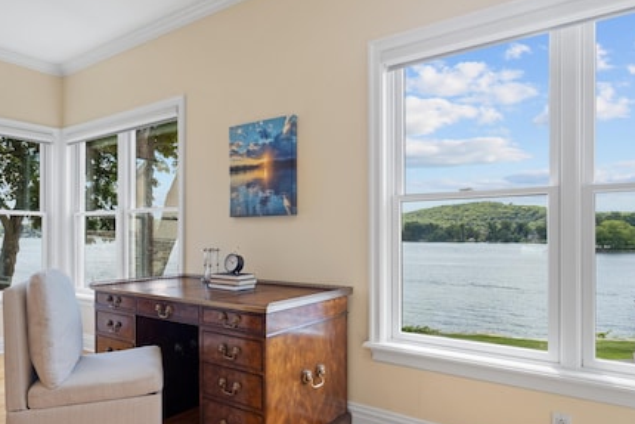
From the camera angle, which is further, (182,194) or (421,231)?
(182,194)

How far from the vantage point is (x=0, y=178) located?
4.13m

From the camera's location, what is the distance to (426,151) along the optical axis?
8.51ft

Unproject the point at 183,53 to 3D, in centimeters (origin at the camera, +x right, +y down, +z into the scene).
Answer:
(-103, -120, 352)

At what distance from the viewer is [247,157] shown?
3.07 metres

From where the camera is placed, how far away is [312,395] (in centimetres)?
228

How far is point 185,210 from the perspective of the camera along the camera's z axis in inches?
135

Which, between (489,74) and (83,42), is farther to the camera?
(83,42)

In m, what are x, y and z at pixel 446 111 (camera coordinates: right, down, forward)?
(0.67, -0.53, 2.57)

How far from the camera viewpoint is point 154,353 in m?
2.22

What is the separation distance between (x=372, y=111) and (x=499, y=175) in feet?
2.38

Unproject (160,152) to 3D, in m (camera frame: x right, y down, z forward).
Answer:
(-1.33, -0.50, 3.84)

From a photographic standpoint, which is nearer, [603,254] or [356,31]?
[603,254]

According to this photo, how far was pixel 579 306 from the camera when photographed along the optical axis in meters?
2.13

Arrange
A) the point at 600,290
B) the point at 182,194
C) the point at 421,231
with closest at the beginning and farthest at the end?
the point at 600,290
the point at 421,231
the point at 182,194

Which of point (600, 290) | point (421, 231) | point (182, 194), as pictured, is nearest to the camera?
point (600, 290)

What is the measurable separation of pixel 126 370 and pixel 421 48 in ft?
7.01

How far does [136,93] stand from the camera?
3862mm

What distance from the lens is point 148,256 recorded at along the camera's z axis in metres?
3.91

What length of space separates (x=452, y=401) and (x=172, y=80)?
2.96m

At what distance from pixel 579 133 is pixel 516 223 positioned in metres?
0.48

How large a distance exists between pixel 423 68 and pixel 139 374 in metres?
2.12

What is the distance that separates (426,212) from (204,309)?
1.28 m
